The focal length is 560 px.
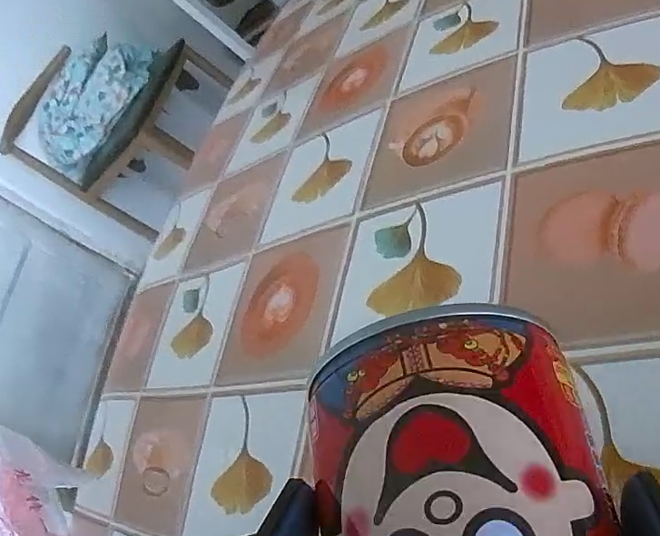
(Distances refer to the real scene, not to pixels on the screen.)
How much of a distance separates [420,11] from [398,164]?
18.2 centimetres

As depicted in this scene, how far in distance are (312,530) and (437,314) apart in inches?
2.03

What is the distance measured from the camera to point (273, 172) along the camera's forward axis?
0.430m

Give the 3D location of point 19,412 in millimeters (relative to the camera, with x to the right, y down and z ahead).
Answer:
(-1032, 407, 1571)

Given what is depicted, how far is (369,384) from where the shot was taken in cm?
10.5

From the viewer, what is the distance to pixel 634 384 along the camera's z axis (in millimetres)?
161

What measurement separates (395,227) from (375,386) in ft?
0.638

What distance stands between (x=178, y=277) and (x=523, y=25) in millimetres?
321

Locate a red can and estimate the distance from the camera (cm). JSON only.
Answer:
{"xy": [473, 531], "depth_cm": 8.0}

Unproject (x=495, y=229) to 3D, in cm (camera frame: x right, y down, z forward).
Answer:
(7.3, -1.8, 24.2)

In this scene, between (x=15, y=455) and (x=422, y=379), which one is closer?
(x=422, y=379)

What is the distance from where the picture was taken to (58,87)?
1.444m

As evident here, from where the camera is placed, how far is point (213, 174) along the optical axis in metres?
0.516

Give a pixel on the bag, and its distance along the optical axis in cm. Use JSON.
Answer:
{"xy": [1, 512], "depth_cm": 17.1}

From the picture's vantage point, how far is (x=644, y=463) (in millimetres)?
145

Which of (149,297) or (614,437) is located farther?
(149,297)

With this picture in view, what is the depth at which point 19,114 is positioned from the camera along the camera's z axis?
1.405 m

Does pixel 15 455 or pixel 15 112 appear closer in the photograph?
pixel 15 455

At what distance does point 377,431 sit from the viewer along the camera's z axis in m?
0.098
